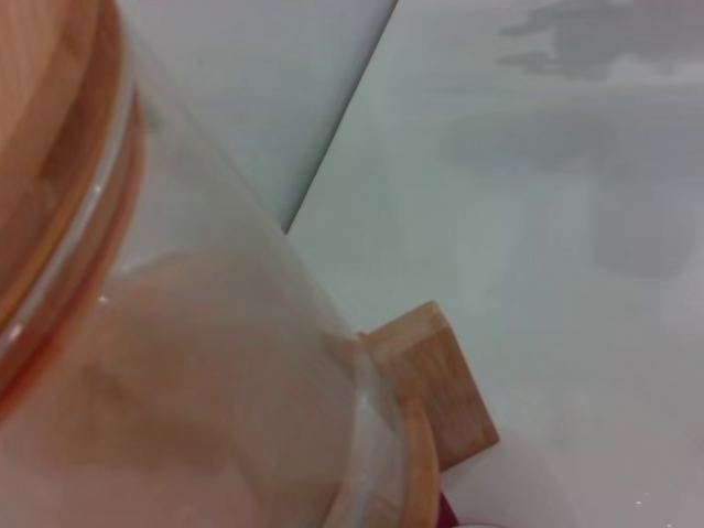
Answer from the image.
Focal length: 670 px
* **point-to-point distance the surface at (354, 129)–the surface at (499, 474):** 10.5 inches
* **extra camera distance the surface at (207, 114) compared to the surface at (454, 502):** 2.1 inches
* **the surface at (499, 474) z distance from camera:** 13.3 inches
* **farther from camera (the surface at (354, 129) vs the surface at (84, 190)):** the surface at (354, 129)
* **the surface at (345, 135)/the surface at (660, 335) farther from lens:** the surface at (345, 135)
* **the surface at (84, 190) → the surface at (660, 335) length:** 12.6 inches
